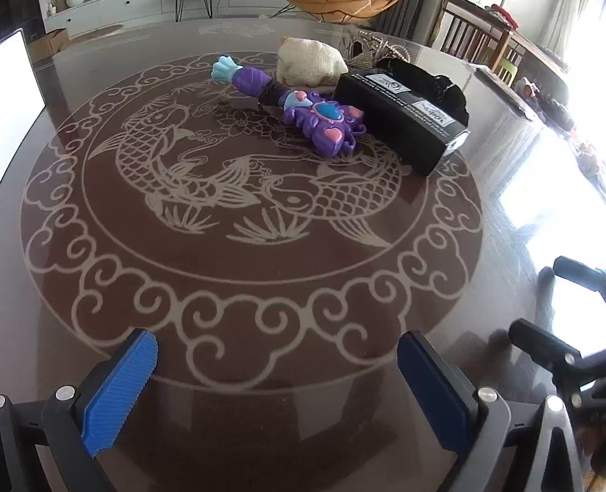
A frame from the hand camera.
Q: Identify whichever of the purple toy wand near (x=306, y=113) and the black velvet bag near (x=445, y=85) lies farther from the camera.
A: black velvet bag
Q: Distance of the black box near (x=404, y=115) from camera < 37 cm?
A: Yes.
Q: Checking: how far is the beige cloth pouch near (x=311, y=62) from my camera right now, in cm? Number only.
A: 20
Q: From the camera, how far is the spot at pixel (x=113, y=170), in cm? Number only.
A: 15
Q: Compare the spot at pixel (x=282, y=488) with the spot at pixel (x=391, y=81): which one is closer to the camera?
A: spot at pixel (x=282, y=488)
